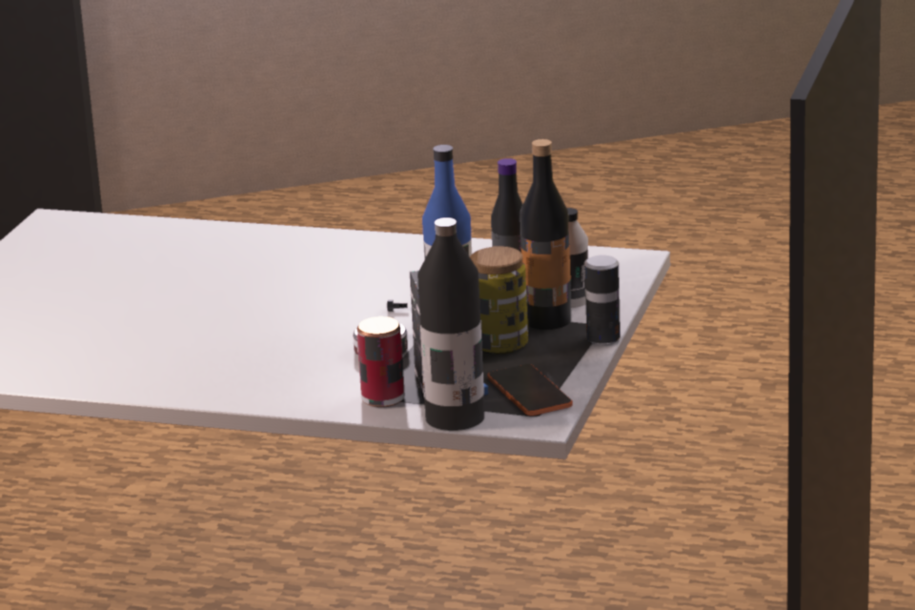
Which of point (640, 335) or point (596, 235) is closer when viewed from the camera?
point (640, 335)

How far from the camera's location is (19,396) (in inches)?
158.62

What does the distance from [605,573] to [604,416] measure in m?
0.67

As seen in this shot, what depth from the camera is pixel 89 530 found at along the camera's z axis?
5223 millimetres

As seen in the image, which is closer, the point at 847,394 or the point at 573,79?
the point at 847,394

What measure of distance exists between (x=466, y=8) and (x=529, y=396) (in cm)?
309.7

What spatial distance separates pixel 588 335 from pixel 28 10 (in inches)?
104.01

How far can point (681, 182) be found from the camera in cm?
683.7

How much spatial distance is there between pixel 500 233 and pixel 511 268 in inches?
8.11

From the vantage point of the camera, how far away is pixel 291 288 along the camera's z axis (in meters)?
4.36

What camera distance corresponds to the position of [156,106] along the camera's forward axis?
6747mm

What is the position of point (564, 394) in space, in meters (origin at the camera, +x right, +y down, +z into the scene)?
(0.160, 0.133, 3.922)

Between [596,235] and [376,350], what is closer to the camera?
[376,350]

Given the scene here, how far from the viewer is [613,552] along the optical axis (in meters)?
5.05

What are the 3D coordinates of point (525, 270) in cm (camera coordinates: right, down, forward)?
(10.7, -5.5, 413.8)

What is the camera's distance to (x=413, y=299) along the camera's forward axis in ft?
12.88

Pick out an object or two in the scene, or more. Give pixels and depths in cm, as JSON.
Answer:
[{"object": "can", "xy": [602, 299], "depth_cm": 406.0}, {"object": "bottle", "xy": [451, 334], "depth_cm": 378.2}]

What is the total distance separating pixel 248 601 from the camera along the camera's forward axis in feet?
16.19
